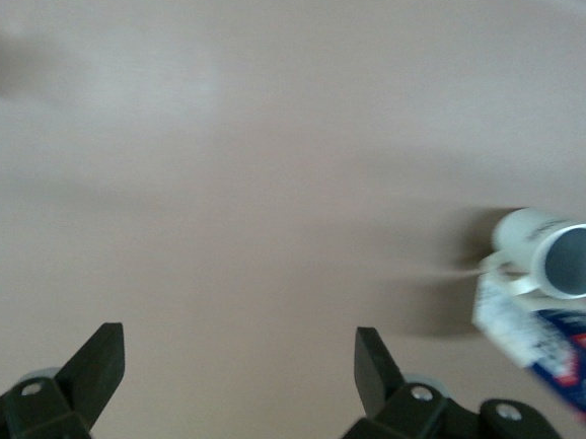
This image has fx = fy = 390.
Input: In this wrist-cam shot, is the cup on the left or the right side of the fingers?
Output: Right
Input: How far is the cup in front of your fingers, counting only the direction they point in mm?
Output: ~262 mm
